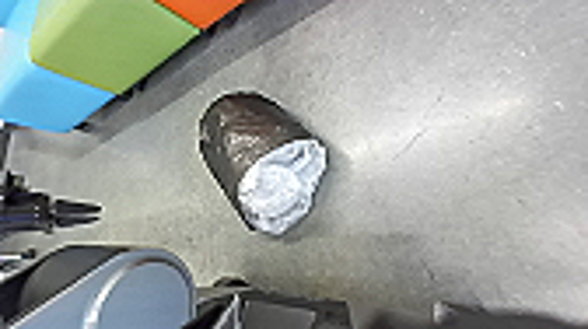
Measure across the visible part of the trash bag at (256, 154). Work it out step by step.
Physical span ≈ 38.3 cm
Edge pixels: (210, 108), (311, 209)
Span in pixels = √((311 - 210)² + (209 - 108)²) = 143 px
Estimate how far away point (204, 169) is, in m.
1.133
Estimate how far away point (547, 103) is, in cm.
59.8
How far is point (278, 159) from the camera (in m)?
0.736
